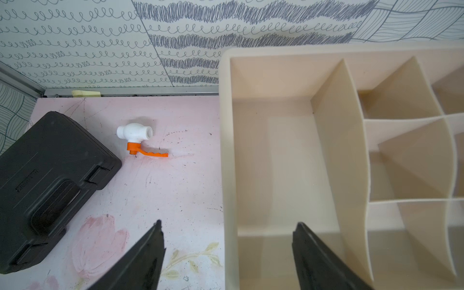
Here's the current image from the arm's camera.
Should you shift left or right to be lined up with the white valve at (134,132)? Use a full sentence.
Horizontally, the white valve at (134,132) is offset from the gripper to the left.
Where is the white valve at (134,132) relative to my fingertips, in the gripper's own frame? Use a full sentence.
Using the gripper's own axes, the move from the fingertips to the white valve at (134,132) is 21.1 centimetres left, 6.0 centimetres down and 27.1 centimetres forward.
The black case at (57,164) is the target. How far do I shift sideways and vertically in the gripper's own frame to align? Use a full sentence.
To line the gripper up with the black case at (57,164) in its own frame, it should move 33.5 centimetres left and 9.3 centimetres down.
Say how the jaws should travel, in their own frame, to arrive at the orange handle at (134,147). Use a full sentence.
Measured from the fingertips in the gripper's frame, the orange handle at (134,147) lies 21.3 centimetres left, 9.0 centimetres down and 26.0 centimetres forward.
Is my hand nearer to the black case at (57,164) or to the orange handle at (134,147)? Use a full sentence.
Comparing the black case at (57,164) with the orange handle at (134,147), the fingertips are nearer to the orange handle.
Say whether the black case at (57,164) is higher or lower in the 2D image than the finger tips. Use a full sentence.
In the 2D image, the black case at (57,164) appears higher than the finger tips.
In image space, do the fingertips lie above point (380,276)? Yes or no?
Yes.
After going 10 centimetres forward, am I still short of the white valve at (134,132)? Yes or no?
Yes.
